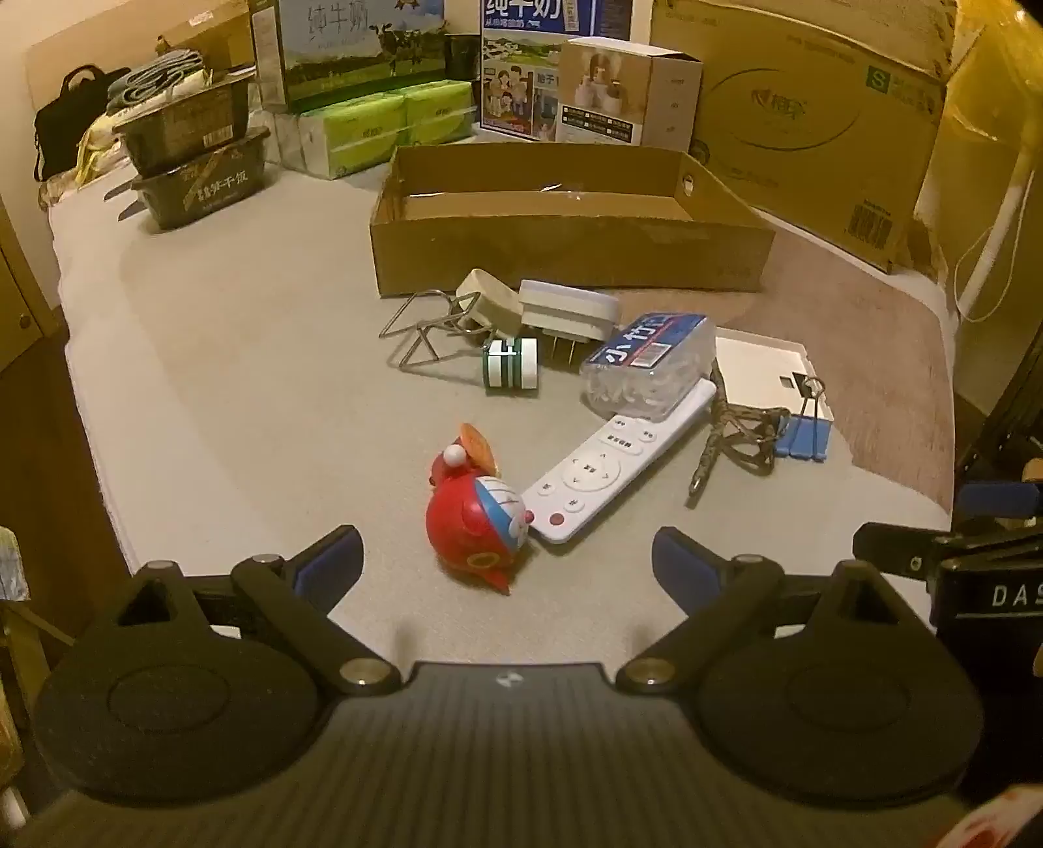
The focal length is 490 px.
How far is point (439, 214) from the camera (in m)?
0.469
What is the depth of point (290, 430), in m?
0.276
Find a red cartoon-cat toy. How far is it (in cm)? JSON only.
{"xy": [475, 522], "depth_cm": 19.4}
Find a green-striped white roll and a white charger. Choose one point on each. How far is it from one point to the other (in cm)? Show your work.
Green-striped white roll: pixel (512, 364), depth: about 28.6 cm
White charger: pixel (567, 310), depth: about 28.6 cm
Difference across the image: about 4.7 cm
Depth difference = 28.6 - 28.6 = 0.0 cm
Straight-line distance = sqrt(difference across the image^2 + depth difference^2) = sqrt(4.7^2 + 0.0^2) = 4.7 cm
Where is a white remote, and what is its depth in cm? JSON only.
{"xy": [613, 463], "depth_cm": 24.5}
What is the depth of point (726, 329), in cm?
35.9
